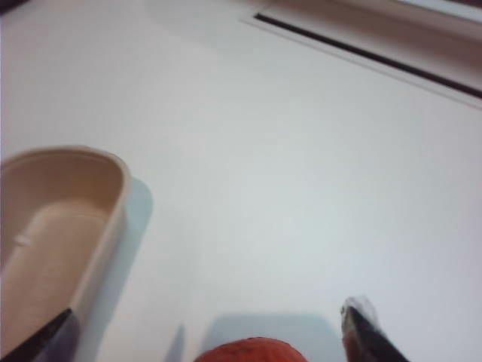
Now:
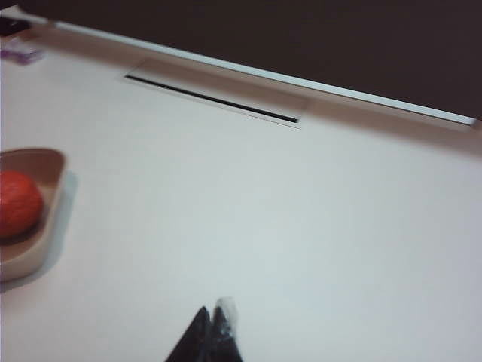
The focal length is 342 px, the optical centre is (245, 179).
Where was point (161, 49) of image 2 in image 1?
out of view
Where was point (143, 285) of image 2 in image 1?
out of view
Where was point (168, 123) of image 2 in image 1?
[310, 106]
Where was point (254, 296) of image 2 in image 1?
out of view
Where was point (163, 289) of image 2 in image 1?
out of view
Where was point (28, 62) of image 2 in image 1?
out of view
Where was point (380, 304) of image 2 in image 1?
out of view
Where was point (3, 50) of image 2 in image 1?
out of view
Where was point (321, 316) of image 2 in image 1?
out of view
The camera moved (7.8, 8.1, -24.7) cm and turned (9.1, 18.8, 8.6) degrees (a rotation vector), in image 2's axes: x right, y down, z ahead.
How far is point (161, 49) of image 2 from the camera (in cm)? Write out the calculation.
Same point in image 1: out of view, so can't triangulate
Depth: about 79.6 cm
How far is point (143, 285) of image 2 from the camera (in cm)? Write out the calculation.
Same point in image 1: out of view, so can't triangulate
Depth: about 37.6 cm
